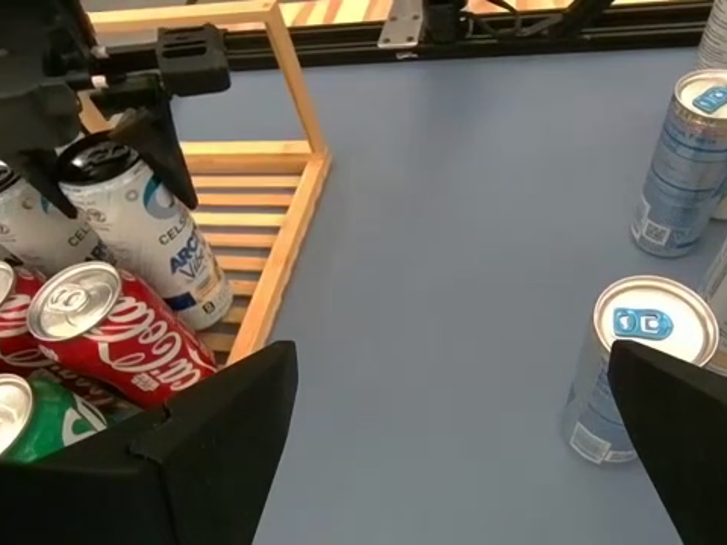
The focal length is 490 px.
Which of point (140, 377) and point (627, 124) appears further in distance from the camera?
point (627, 124)

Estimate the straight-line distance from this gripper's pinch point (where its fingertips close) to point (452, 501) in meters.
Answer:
0.231

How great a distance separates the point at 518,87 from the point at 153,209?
413 mm

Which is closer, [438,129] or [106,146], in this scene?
[106,146]

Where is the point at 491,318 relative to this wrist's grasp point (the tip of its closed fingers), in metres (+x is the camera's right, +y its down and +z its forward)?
(0.079, 0.016, 0.265)

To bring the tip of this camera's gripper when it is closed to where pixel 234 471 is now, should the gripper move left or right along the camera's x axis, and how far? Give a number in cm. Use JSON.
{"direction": "left", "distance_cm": 4.1}

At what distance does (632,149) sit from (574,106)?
0.279ft

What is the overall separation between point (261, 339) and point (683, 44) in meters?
0.558

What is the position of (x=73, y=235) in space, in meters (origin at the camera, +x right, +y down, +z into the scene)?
(-0.195, -0.025, 0.349)

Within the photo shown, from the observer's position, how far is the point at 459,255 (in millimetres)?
416

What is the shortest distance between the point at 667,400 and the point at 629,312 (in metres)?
0.148

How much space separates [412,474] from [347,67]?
0.511m

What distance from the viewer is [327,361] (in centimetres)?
38.1

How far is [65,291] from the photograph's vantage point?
29.8 cm

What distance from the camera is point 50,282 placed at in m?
0.303

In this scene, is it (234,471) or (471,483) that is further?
(471,483)

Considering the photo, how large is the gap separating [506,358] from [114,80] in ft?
0.985

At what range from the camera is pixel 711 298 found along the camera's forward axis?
0.265 m

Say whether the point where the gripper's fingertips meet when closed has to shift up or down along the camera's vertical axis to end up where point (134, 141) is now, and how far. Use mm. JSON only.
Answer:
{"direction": "up", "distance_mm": 96}

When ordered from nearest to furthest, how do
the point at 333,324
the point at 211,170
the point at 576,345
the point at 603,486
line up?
the point at 603,486
the point at 576,345
the point at 333,324
the point at 211,170

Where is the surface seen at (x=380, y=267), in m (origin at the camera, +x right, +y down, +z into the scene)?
(0.016, -0.005, 0.427)

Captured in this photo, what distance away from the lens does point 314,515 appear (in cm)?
31.4

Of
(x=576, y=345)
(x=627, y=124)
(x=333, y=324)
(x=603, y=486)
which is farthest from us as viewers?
(x=627, y=124)

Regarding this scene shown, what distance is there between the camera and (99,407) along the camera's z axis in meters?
0.367

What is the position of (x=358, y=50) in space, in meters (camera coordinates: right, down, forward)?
(-0.005, -0.283, 0.628)

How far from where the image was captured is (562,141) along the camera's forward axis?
0.472 m

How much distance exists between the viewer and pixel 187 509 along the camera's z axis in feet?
0.218
